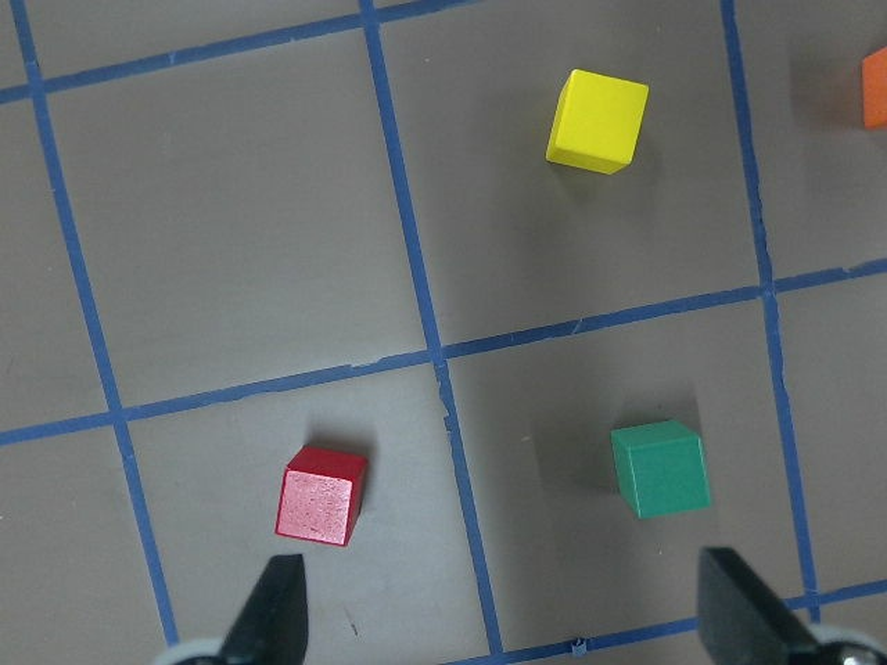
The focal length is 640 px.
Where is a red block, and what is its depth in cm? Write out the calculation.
Position in the image: (322, 492)
Endpoints: (313, 541), (328, 451)
Span in the image = sqrt((328 - 313)^2 + (541 - 451)^2) = 91 px
Physical span: about 6.4 cm
Distance from the camera = focal length * physical span / span in the image = 640 * 6.4 / 91 = 45.0 cm
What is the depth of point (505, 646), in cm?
48.6
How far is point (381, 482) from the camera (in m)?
0.475
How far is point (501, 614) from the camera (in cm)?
48.3
